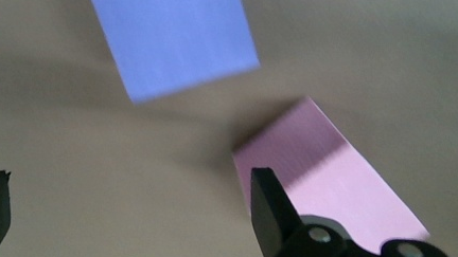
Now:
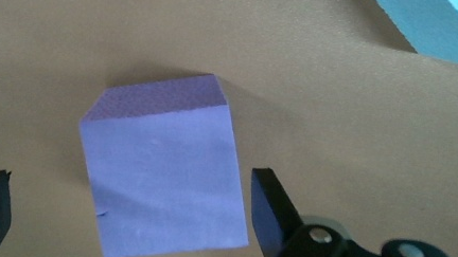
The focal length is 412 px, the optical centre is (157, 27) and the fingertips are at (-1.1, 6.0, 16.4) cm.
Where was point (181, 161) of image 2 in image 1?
out of view
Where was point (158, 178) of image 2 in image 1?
[166, 15]
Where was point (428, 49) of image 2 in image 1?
out of view
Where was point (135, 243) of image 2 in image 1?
[154, 76]
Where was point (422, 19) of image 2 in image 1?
out of view
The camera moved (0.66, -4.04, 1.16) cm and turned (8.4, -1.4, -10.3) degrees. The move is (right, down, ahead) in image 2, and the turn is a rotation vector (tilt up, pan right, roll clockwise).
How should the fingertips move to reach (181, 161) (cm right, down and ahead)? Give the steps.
Match in image 1: out of view, so can't triangulate
Depth by eye ≈ 15.7 cm
Right of the camera = (x − centre x) × depth ÷ focal length = (181 − 157) × 15.7 ÷ 412 = 0.9 cm
Down from the camera = (y − centre y) × depth ÷ focal length = (161 − 27) × 15.7 ÷ 412 = 5.1 cm
Offset = (right, down, depth) − fingertips = (0.9, 5.1, 15.7) − (-1.1, 6.0, 16.4) = (2.0, -0.9, -0.7) cm
Is that point where the fingertips would close? maybe
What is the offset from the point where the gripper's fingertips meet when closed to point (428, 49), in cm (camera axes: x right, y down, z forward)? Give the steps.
Match in image 1: out of view, so can't triangulate
Depth by eye ≈ 19.7 cm
Right of the camera = (x − centre x) × depth ÷ focal length = (428 − 157) × 19.7 ÷ 412 = 13.0 cm
Down from the camera = (y − centre y) × depth ÷ focal length = (49 − 27) × 19.7 ÷ 412 = 1.1 cm
Offset = (right, down, depth) − fingertips = (13.0, 1.1, 19.7) − (-1.1, 6.0, 16.4) = (14.1, -4.9, 3.3) cm
Is that point where the fingertips would close? no
